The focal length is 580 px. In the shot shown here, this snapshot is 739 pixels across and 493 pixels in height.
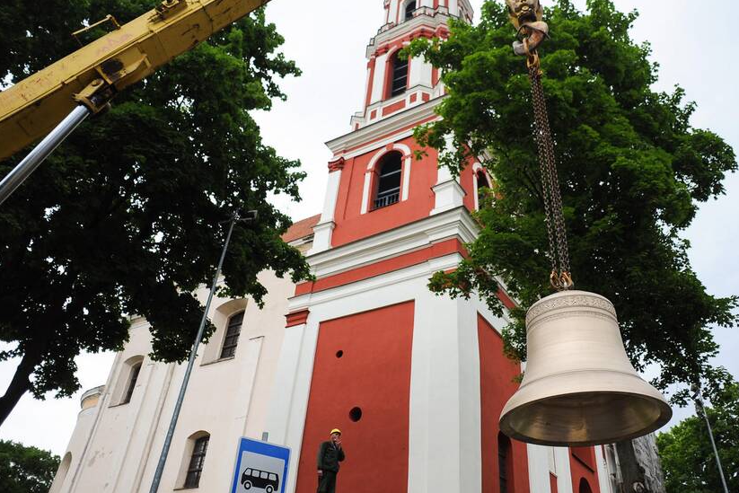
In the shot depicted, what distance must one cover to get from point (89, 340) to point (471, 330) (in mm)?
8147

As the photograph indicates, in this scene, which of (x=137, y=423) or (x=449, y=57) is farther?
(x=137, y=423)

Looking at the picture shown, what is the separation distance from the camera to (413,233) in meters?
15.5

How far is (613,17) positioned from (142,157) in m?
8.70

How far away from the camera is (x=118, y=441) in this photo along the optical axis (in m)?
19.6

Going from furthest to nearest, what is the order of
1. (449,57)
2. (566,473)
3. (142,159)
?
(566,473), (449,57), (142,159)

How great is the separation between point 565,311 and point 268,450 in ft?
8.81

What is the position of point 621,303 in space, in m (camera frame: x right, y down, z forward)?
(3.81, 0.87, 8.61)

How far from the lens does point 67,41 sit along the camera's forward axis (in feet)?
32.3

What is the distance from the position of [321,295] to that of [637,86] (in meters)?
9.74

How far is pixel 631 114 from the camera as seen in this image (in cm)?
984

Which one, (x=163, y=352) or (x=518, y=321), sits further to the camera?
(x=163, y=352)

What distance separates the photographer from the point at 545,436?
393 centimetres

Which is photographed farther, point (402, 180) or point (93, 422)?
point (93, 422)

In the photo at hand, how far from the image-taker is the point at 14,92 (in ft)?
20.2

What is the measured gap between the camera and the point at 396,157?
61.0 ft

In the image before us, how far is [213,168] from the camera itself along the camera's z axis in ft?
35.6

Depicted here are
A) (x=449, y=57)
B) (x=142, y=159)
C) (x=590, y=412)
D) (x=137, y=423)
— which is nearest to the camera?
(x=590, y=412)

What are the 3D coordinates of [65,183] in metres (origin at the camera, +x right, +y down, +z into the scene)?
(-4.36, -0.92, 8.73)

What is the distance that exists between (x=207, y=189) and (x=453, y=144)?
4.58m

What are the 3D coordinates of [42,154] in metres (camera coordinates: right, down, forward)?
(-2.97, -0.85, 5.53)

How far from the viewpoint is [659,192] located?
321 inches

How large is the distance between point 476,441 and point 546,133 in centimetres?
866
